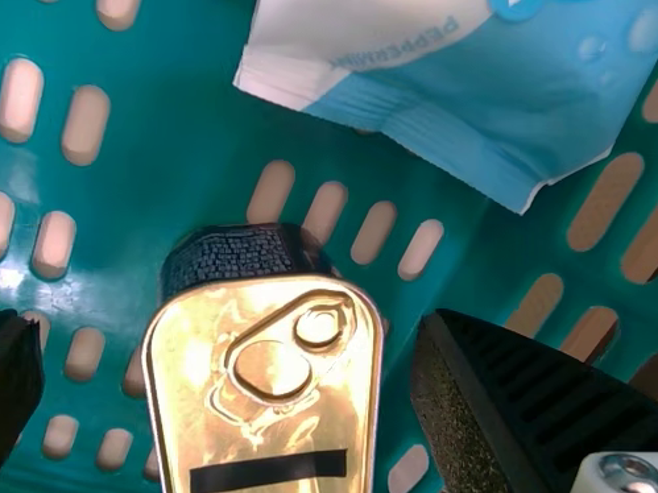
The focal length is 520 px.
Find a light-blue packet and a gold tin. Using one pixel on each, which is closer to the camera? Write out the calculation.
Light-blue packet: at (460, 50), depth ≈ 10.1 cm
Gold tin: at (263, 426), depth ≈ 13.0 cm
Comparison: 10.1 < 13.0
Closer to the camera: light-blue packet
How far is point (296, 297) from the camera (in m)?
0.11
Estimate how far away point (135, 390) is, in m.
0.18
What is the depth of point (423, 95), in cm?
11.8
